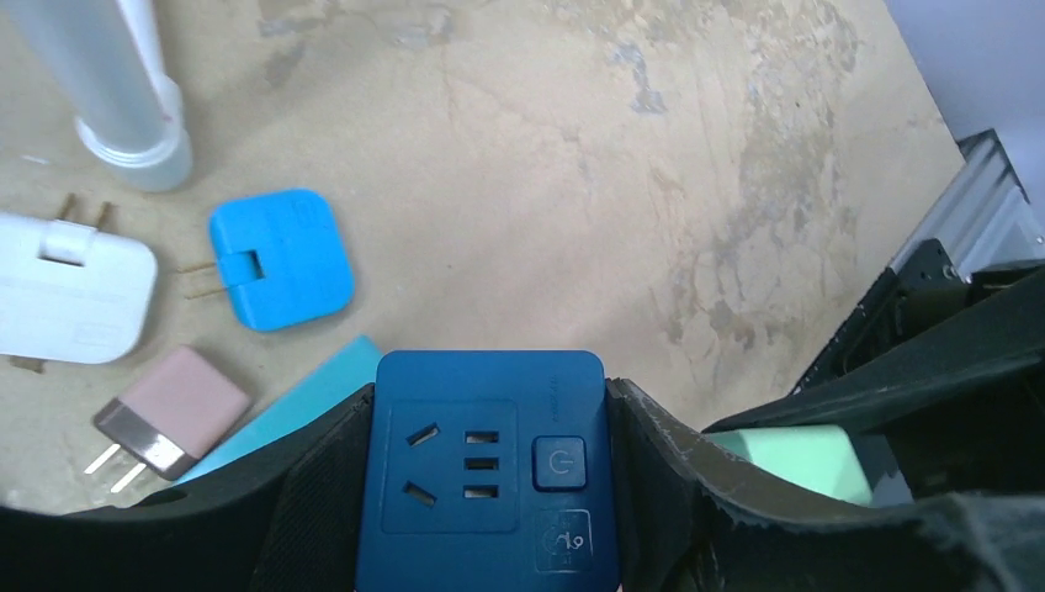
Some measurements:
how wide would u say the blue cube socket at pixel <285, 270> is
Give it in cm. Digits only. 5.6
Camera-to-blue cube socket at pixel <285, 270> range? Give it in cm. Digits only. 25.4
